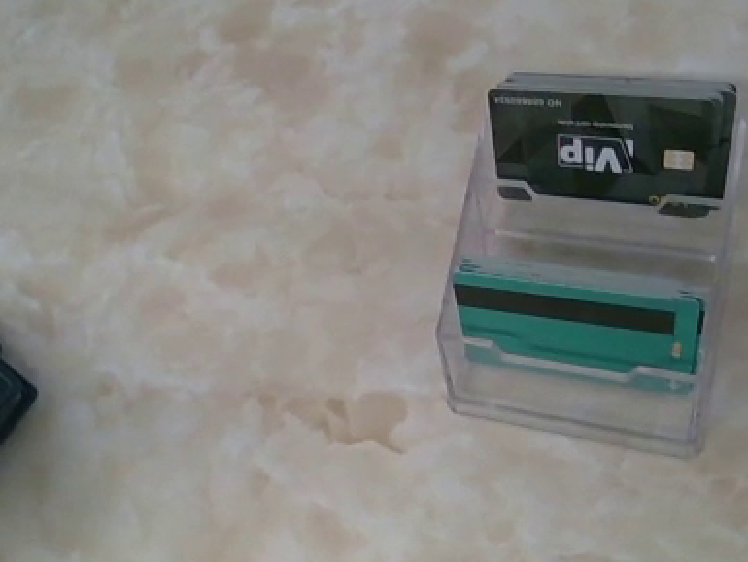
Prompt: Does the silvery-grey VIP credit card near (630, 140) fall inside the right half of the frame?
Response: yes

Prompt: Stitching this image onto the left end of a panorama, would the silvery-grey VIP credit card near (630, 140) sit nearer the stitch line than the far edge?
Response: yes

